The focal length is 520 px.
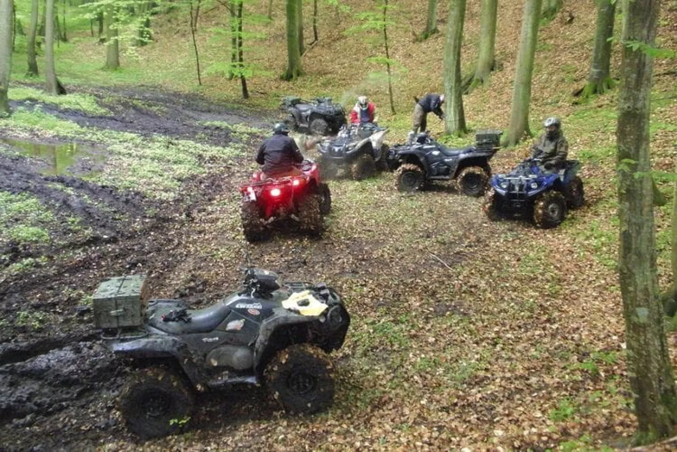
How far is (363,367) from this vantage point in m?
5.44

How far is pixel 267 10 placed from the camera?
34000mm

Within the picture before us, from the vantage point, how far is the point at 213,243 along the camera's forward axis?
8.72 metres

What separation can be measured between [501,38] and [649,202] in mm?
19960

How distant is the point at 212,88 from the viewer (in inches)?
997

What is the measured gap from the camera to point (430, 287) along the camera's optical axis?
23.2 ft

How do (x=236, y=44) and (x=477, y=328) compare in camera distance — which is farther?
(x=236, y=44)

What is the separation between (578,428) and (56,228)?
26.1 ft

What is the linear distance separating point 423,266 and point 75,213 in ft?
19.9

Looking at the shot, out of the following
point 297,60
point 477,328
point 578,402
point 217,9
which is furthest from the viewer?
point 217,9

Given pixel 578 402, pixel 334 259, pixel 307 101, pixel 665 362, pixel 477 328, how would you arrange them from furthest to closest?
pixel 307 101 → pixel 334 259 → pixel 477 328 → pixel 578 402 → pixel 665 362

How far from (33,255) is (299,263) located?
3883 mm

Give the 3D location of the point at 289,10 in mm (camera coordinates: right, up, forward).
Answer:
(-2226, 9848, 23844)

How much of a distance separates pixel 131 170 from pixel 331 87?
1416 centimetres

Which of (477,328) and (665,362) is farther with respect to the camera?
(477,328)

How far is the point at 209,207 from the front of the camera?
10391 millimetres

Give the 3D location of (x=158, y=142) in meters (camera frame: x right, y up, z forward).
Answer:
(-4.90, 2.26, 14.20)

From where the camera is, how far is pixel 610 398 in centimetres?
443

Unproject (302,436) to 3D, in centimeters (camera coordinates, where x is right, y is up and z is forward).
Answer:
(-31, -181, 449)

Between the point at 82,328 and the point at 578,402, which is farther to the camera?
the point at 82,328

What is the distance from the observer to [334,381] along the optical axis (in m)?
4.69

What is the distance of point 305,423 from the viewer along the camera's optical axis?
4.64m

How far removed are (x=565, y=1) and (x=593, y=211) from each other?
1548 centimetres
